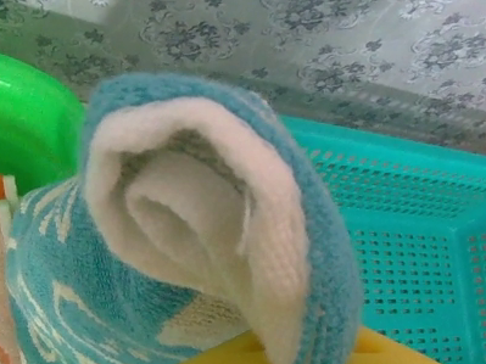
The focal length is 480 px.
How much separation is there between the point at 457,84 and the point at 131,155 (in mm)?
360

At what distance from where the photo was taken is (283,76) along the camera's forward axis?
1.193 feet

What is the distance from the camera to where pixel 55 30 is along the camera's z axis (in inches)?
12.35

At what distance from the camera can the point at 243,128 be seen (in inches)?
2.61

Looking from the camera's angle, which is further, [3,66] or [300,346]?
[3,66]

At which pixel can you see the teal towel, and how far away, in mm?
(212, 211), 72 mm

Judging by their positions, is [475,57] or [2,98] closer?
[2,98]

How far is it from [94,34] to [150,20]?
41mm

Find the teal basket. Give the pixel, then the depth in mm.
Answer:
(479, 247), 463 mm

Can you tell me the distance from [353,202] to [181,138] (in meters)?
0.370

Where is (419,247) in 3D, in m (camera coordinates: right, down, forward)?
(0.178, 0.067, 0.466)

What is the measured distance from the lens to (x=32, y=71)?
27.6 centimetres

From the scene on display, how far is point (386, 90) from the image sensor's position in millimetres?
383

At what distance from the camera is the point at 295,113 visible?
0.422m

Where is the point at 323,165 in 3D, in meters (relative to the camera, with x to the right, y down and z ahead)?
(0.062, -0.012, 0.362)

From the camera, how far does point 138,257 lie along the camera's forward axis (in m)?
0.085

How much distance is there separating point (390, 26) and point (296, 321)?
0.922 feet

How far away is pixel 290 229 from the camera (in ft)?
0.208

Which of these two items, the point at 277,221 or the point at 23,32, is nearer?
the point at 277,221
